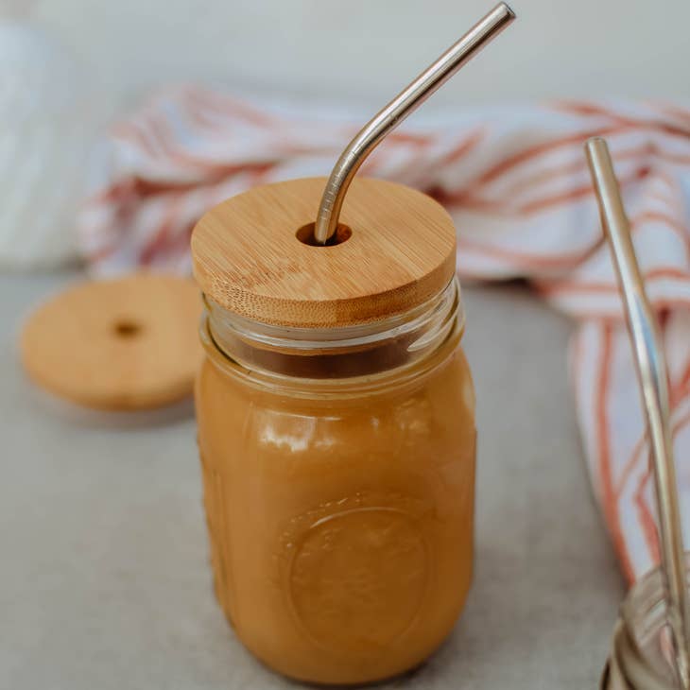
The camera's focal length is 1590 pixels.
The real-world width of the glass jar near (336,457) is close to eight centimetres.
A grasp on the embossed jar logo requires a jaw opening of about four centimetres.
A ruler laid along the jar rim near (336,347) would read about seven centimetres.
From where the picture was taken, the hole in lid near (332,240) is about forty-five centimetres away.
